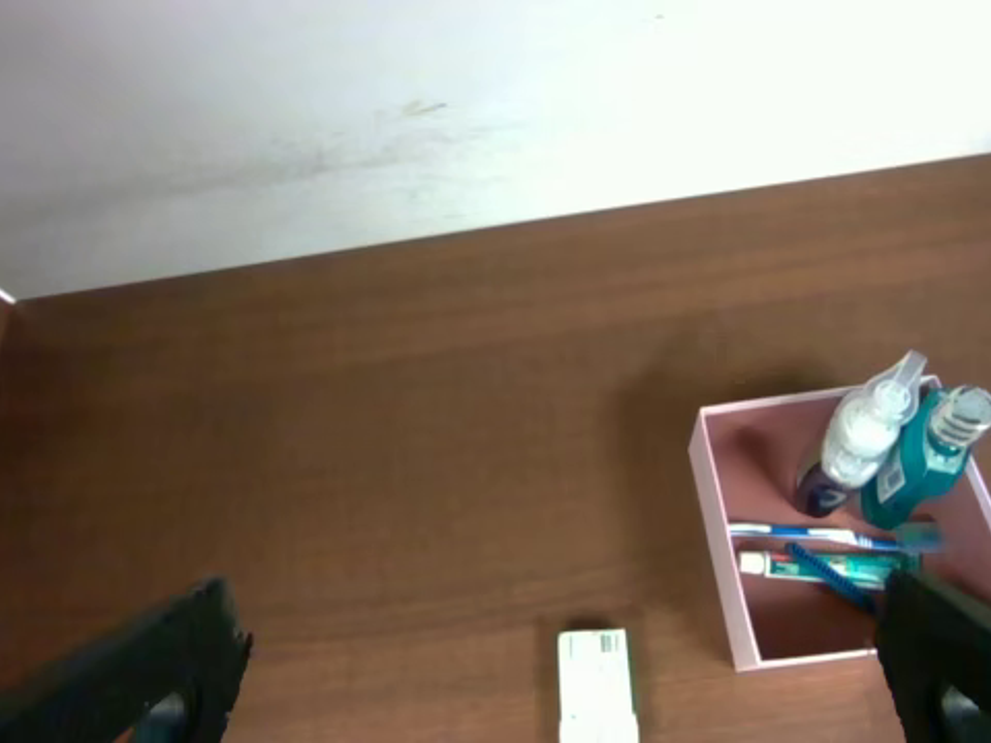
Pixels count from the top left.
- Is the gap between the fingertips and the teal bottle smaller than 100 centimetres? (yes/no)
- yes
